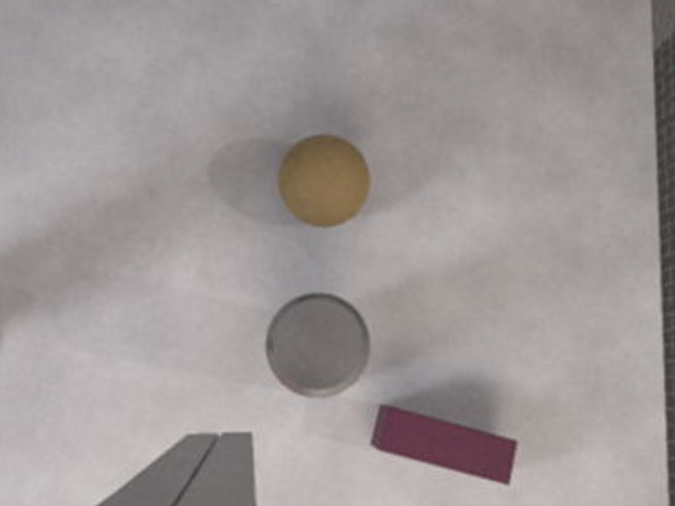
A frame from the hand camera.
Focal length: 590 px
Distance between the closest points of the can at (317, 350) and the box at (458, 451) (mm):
32 mm
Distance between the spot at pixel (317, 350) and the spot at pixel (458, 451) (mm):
140 mm
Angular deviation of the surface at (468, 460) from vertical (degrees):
90 degrees
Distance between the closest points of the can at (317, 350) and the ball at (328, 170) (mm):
64 mm
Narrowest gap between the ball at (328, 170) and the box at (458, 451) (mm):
128 mm
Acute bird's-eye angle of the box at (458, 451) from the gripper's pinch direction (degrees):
17 degrees
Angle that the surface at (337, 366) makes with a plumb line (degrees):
90 degrees
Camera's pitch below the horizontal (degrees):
76 degrees
